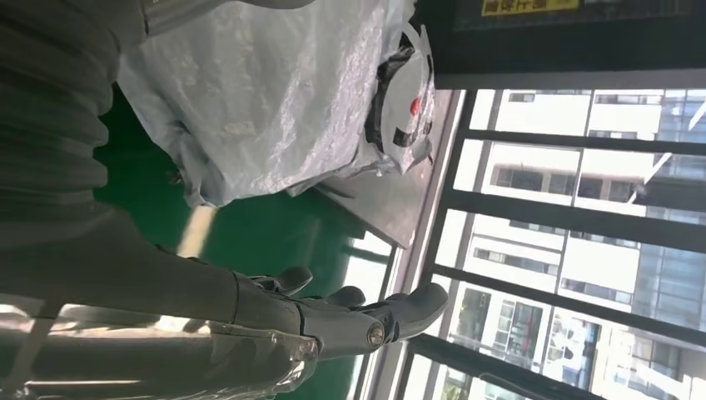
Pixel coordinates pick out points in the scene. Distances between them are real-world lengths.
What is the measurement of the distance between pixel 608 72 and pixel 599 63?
0.036 feet

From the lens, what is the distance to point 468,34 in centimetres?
36.7

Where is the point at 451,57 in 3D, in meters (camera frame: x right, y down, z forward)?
(0.104, -0.153, 0.371)

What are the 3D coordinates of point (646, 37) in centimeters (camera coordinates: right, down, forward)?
(24.2, -13.7, 29.1)

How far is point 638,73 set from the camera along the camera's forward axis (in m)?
0.292

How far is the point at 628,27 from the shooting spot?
0.297 m

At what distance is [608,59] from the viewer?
0.987ft

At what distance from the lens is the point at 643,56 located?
0.289 meters

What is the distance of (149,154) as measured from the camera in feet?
0.862

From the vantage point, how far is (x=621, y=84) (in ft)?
1.007

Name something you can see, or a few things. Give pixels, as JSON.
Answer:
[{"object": "package", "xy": [266, 92]}]

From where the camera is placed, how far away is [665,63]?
0.923ft
